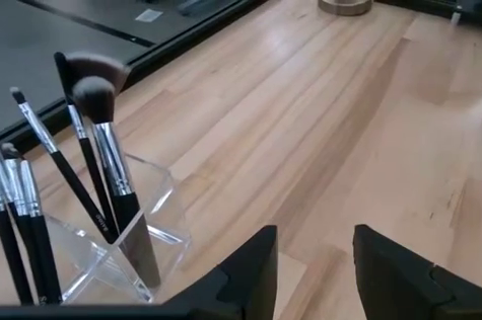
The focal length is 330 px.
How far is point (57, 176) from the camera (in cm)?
30.0
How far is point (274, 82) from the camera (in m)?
0.413
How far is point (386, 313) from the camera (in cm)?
8.0
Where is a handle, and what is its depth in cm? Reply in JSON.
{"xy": [145, 256], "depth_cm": 21.2}
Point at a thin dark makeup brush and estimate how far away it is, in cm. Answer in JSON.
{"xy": [66, 75], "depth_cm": 19.0}
